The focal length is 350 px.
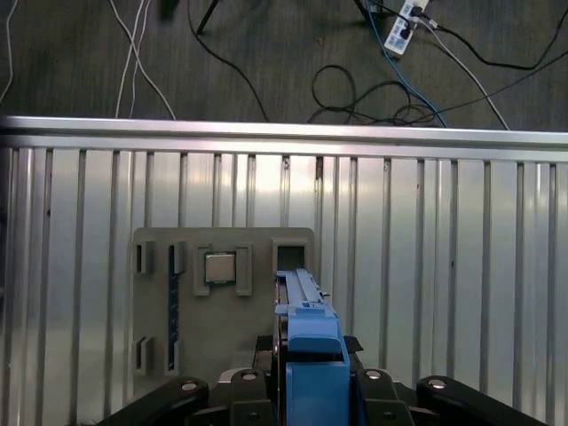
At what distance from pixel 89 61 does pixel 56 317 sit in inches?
46.65

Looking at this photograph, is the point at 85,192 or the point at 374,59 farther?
the point at 374,59

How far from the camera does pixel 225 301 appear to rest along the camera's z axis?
40.1cm

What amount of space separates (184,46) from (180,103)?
209mm

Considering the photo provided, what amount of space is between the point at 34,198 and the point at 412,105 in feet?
3.983

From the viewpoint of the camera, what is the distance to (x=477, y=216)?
1.363ft

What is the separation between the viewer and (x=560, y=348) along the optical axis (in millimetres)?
412

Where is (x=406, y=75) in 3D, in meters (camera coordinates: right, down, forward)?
(0.452, -0.514, 1.275)

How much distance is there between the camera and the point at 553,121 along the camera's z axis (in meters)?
1.285

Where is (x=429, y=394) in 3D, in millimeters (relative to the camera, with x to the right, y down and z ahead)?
(46, 55, 108)

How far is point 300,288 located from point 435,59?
1.373 m

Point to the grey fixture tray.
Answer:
(221, 328)

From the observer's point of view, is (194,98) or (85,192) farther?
(194,98)

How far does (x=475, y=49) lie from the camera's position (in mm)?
1288

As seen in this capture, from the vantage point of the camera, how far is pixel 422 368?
40.9 centimetres

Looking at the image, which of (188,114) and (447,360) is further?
(188,114)

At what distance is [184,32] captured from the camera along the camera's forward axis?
4.170 feet

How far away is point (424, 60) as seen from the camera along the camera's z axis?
1277 mm

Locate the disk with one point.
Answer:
[311, 346]
